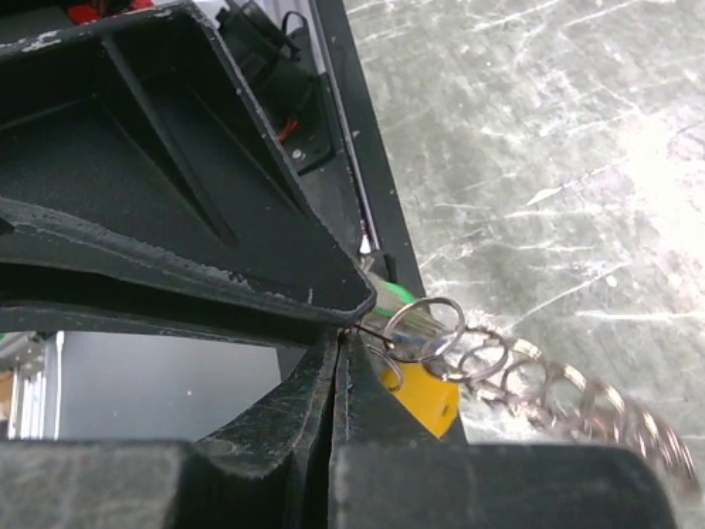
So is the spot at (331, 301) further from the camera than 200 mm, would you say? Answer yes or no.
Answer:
No.
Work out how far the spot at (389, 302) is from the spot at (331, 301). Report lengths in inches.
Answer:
1.9 in.
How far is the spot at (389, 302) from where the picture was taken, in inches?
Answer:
6.6 in.
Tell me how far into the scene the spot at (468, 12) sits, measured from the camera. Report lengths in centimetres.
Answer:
53.7 cm.
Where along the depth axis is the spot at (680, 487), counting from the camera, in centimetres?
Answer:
31.9 cm.
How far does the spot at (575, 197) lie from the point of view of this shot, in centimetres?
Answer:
41.6 cm.
